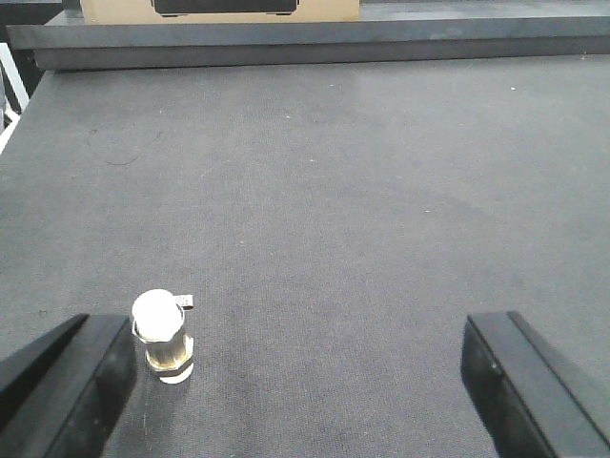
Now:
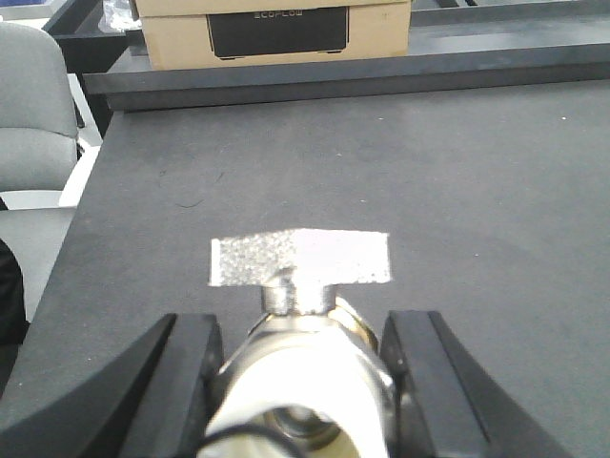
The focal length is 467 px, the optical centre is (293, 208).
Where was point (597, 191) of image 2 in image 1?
[546, 153]
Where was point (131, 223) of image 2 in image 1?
[53, 180]
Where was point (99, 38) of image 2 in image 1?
[33, 4]
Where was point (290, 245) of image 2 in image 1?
moved
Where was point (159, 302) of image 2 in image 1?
[81, 260]
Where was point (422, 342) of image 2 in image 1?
on the gripper
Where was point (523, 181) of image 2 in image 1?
[474, 144]
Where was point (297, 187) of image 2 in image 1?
[243, 147]
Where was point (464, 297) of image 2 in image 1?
[415, 252]
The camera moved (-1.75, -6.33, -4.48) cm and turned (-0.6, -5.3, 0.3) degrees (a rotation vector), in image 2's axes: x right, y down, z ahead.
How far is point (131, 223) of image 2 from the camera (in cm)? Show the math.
In image 1: (53, 180)
Lens distortion: small
With the camera's turn undone = (53, 180) rotated by (0.6, 5.3, -0.3) degrees = (105, 177)
Parallax in y = 177 − 223 = -46 px
Pixels from centre = 177 − 208 = -31 px
Depth = (focal length × move down − pixels from centre × move ahead) / parallax = (467 × (-6.33) − (-31) × (-4.48)) / (-46) = (-2956.11 − 138.88) / (-46) = -3094.99 / (-46) = 67.3 cm
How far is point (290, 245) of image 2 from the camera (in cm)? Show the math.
In image 1: it moved, so can't triangulate
Depth ≈ 11.3 cm
